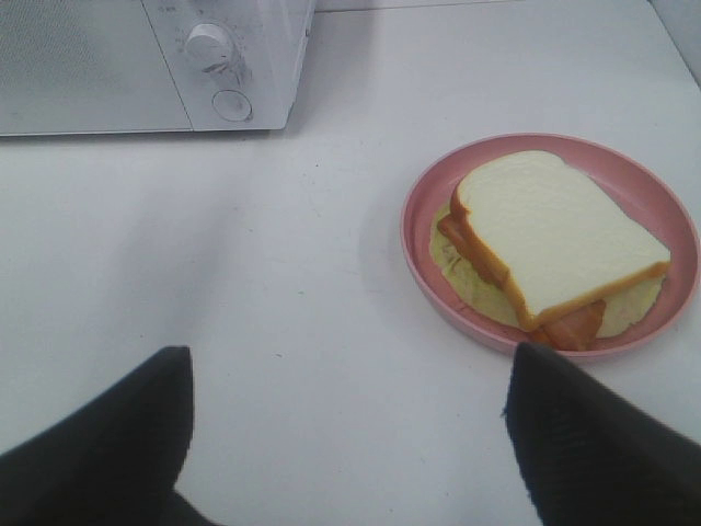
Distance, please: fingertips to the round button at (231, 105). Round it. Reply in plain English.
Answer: Around 0.44 m, I'd say.
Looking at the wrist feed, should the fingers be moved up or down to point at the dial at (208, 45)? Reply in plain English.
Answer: Go up.
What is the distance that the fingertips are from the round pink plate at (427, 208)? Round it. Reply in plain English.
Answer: The round pink plate at (427, 208) is 0.34 m away.
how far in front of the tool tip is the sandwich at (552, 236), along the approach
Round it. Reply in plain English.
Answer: 0.25 m more.
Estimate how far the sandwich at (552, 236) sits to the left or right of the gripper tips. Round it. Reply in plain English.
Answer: Best guess: 0.14 m right.
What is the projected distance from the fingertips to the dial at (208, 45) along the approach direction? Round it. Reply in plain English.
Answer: The dial at (208, 45) is 0.37 m ahead.
